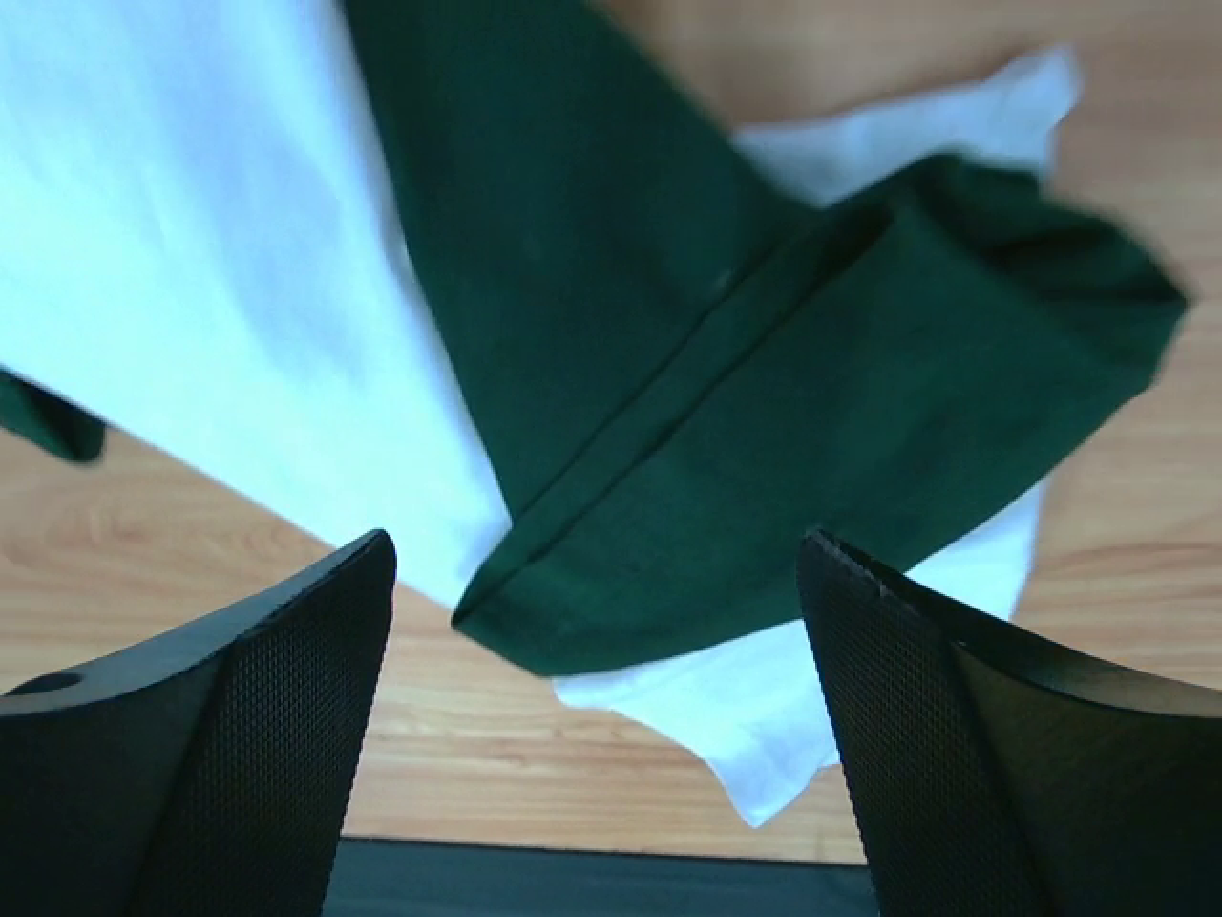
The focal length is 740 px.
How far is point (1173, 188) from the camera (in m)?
0.19
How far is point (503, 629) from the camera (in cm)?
22.7
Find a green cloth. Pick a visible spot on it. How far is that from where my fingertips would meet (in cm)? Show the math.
Where the fingertips would meet: pixel (597, 556), depth ≈ 14.9 cm
Green cloth: pixel (711, 367), depth ≈ 18.1 cm
Forward = object depth - fingertip depth = 18.1 - 14.9 = 3.2 cm
Right of the fingertips ≈ 2.8 cm
Down from the fingertips ≈ -4.2 cm
Distance = √(forward² + right² + down²) = √(3.2² + 2.8² + (-4.2)²) = 6.0 cm
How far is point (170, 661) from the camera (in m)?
0.09
